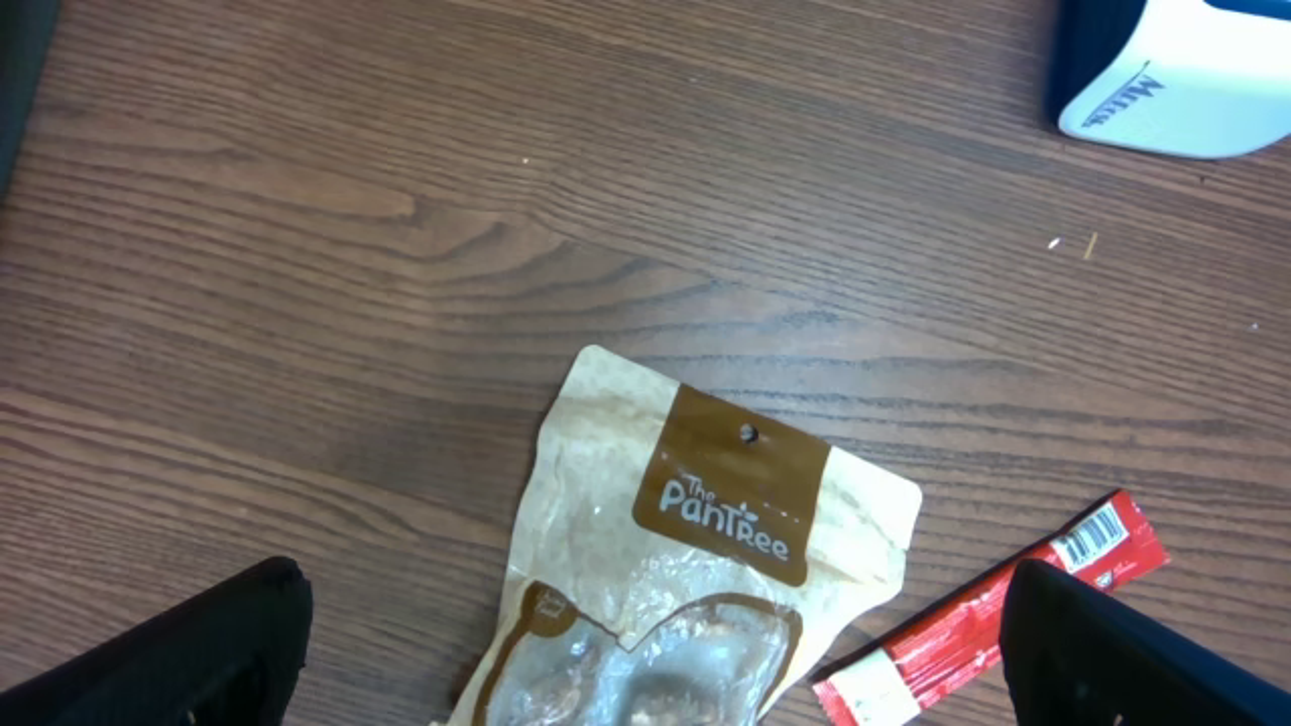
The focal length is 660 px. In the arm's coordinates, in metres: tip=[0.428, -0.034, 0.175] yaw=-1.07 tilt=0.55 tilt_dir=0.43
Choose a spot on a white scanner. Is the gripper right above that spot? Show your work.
White scanner: pixel (1172, 67)
Going straight down, the gripper lands at: (626, 490)
Gap right in the image ≈ 0.202 m
Gap up in the image ≈ 0.161 m
Image right, in the arm's axes = (cos(yaw), sin(yaw)) = (cos(-1.07), sin(-1.07)) = (0.480, -0.877)
Image up, in the arm's axes = (-sin(yaw), cos(yaw)) = (0.877, 0.480)
Move = gap right × image right + gap up × image up = 0.202 × (0.480, -0.877) + 0.161 × (0.877, 0.480) = (0.238, -0.100) m
Target = tip + move = (0.428, -0.034) + (0.238, -0.100) = (0.666, -0.134) m
Distance to move = √(0.238² + (-0.100)²) = 0.258 m
Lined up (within 0.02 m)? 0.258 ≥ 0.02, so no
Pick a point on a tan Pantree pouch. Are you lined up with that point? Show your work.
Tan Pantree pouch: pixel (711, 541)
Going straight down, the gripper lands at: (626, 490)
Gap right in the image ≈ 0.031 m
Gap up in the image ≈ -0.018 m
Image right, in the arm's axes = (cos(yaw), sin(yaw)) = (cos(-1.07), sin(-1.07)) = (0.480, -0.877)
Image up, in the arm's axes = (-sin(yaw), cos(yaw)) = (0.877, 0.480)
Move = gap right × image right + gap up × image up = 0.031 × (0.480, -0.877) + (-0.018) × (0.877, 0.480) = (-0.001, -0.036) m
Target = tip + move = (0.428, -0.034) + (-0.001, -0.036) = (0.427, -0.070) m
Distance to move = √((-0.001)² + (-0.036)²) = 0.036 m
Lined up (within 0.02 m)? 0.036 ≥ 0.02, so no
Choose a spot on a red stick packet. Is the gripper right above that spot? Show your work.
Red stick packet: pixel (930, 656)
Going straight down, the gripper lands at: (626, 490)
Gap right in the image ≈ 0.125 m
Gap up in the image ≈ -0.069 m
Image right, in the arm's axes = (cos(yaw), sin(yaw)) = (cos(-1.07), sin(-1.07)) = (0.480, -0.877)
Image up, in the arm's axes = (-sin(yaw), cos(yaw)) = (0.877, 0.480)
Move = gap right × image right + gap up × image up = 0.125 × (0.480, -0.877) + (-0.069) × (0.877, 0.480) = (-0.001, -0.143) m
Target = tip + move = (0.428, -0.034) + (-0.001, -0.143) = (0.427, -0.177) m
Distance to move = √((-0.001)² + (-0.143)²) = 0.143 m
Lined up (within 0.02 m)? 0.143 ≥ 0.02, so no
